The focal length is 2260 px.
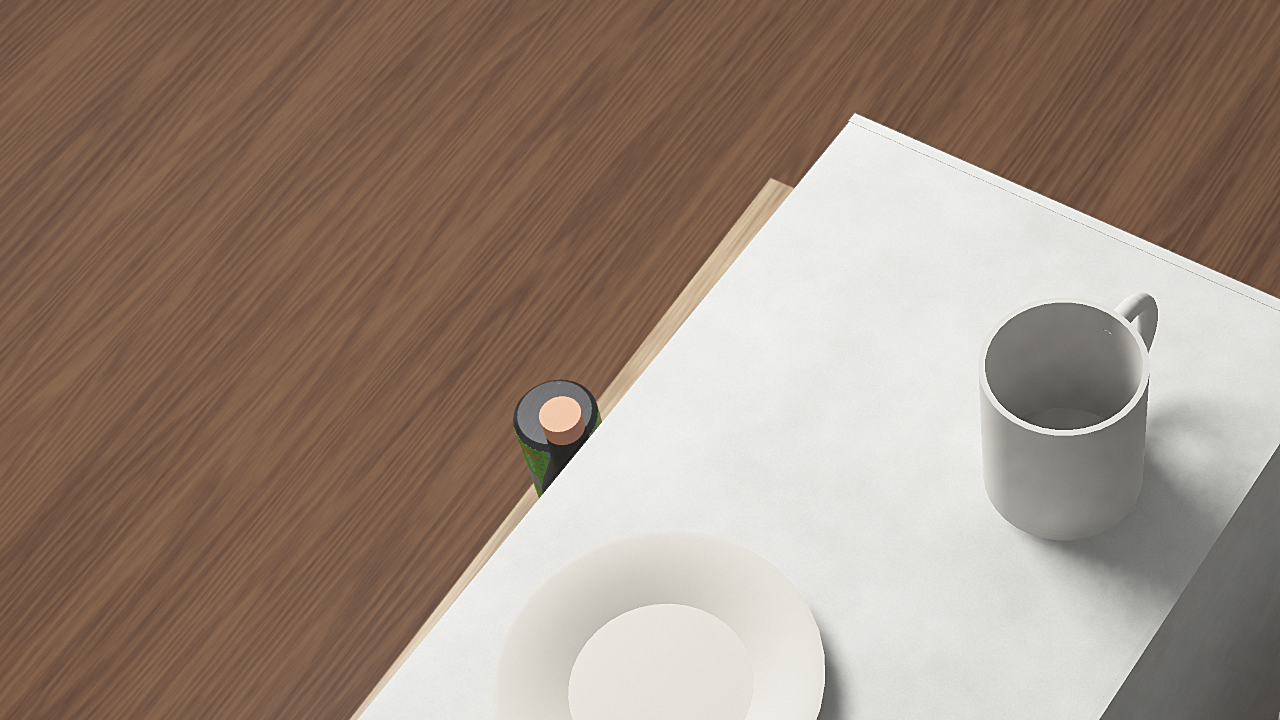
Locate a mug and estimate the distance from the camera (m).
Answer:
(1066,389), 1.122 m

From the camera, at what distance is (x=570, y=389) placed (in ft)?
5.689

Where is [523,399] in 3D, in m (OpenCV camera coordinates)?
(-0.090, 0.030, 1.735)

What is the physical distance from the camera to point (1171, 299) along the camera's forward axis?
46.00 inches

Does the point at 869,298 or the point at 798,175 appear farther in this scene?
the point at 798,175

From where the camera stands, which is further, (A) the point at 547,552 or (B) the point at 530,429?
(B) the point at 530,429

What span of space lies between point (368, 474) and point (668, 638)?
164.5cm

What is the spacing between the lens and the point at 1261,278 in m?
2.676

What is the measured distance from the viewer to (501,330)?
2.798 m

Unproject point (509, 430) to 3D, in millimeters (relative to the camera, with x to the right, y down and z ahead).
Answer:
(-157, 85, 2710)

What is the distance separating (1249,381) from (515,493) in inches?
62.85

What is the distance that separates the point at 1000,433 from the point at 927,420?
102 millimetres

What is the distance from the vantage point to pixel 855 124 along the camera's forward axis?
4.159ft

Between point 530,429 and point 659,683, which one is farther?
point 530,429

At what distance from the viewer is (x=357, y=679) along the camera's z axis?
2.544 metres

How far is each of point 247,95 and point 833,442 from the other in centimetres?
208.8

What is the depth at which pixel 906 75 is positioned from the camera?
2.940m

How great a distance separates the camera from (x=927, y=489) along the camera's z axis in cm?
112.5
